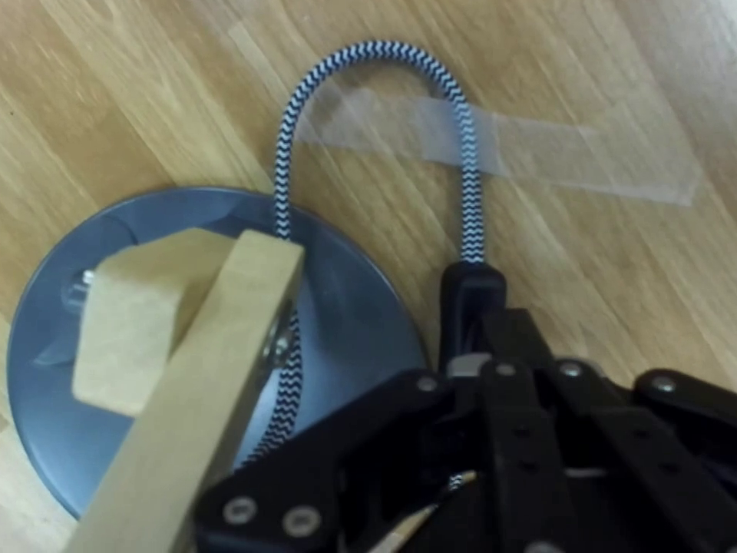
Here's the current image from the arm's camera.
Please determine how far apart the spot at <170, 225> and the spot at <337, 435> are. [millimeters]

Somewhere around 110mm.

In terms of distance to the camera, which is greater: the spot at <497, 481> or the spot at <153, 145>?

The spot at <153, 145> is deeper.

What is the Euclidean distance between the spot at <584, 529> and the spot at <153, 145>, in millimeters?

Close to 164mm.

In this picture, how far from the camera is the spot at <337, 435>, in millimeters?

It's roughly 103mm from the lens.

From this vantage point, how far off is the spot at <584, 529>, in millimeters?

The camera is 80mm from the spot at <584, 529>.

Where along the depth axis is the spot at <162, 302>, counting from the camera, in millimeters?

Roughly 109mm.

